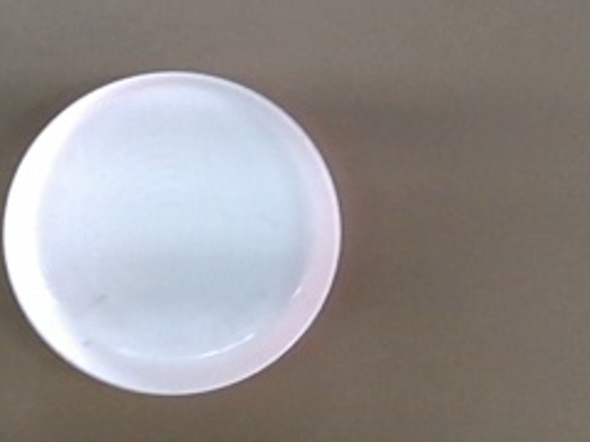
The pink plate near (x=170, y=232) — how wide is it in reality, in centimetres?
18.6
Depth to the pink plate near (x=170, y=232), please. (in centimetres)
53.8
